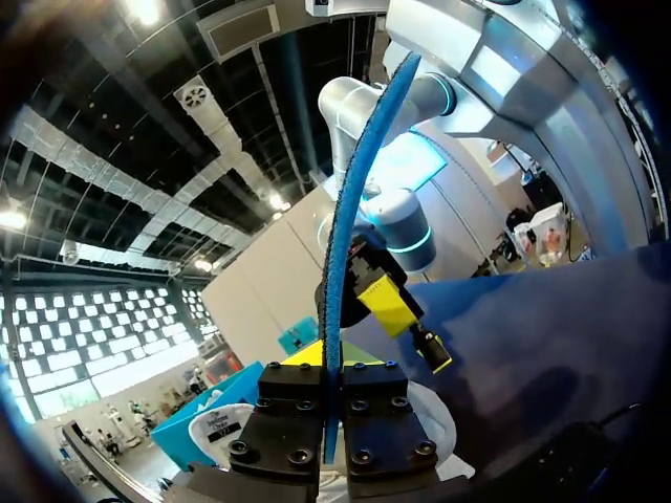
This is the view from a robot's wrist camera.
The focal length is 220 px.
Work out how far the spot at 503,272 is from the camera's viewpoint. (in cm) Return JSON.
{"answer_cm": 179.7}
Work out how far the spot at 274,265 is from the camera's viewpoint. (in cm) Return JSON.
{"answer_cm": 232.3}
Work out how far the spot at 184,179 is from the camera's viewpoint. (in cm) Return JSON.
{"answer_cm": 422.4}
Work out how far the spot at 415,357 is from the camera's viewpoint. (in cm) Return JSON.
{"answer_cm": 35.9}
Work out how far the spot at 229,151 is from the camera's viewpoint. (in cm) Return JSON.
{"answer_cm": 435.9}
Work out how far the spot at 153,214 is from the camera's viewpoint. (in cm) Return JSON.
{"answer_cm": 419.6}
